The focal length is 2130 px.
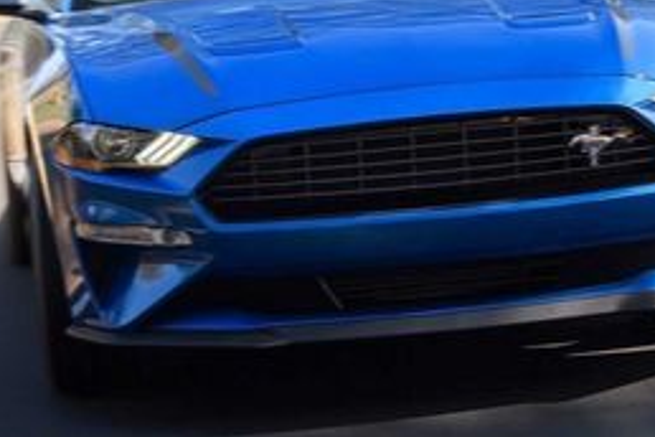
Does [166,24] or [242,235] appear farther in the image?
[166,24]

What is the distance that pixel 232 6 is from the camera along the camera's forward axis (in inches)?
260

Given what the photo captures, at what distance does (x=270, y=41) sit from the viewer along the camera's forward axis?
234 inches

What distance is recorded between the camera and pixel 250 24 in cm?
623

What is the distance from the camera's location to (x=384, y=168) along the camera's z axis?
545cm

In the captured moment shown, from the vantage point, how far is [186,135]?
217 inches

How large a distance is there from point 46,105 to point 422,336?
4.96ft

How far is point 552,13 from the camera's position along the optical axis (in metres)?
6.08

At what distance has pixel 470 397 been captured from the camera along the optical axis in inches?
226

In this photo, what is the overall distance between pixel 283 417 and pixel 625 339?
3.42ft

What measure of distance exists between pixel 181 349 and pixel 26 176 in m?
1.55

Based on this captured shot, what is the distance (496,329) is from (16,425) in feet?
4.52

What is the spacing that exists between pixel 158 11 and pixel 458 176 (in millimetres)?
1559

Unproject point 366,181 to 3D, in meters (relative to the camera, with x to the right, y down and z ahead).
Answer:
(0.10, -0.09, 5.45)

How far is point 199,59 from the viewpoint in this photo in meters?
5.85

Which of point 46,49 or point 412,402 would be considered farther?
point 46,49

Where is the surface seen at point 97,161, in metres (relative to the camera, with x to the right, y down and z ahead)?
(-0.62, -0.15, 5.68)

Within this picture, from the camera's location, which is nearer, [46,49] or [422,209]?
[422,209]

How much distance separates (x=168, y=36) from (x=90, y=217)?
2.48 feet

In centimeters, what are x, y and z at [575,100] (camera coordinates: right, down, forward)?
(64, -30, 551)

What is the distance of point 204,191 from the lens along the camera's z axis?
5.45 metres
